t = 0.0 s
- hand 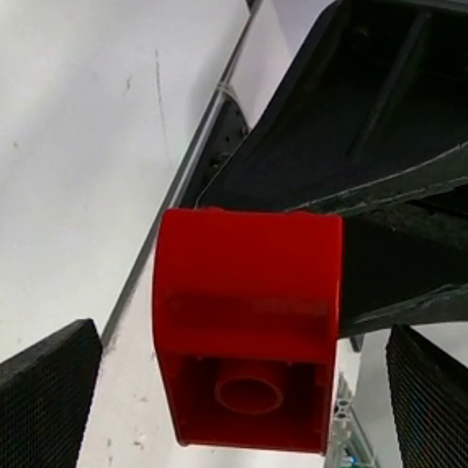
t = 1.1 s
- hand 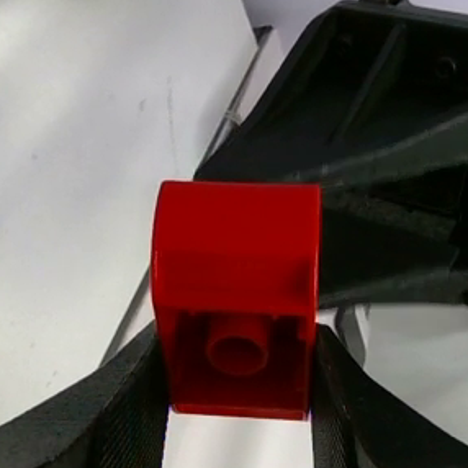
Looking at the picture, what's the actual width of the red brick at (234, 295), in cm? 3
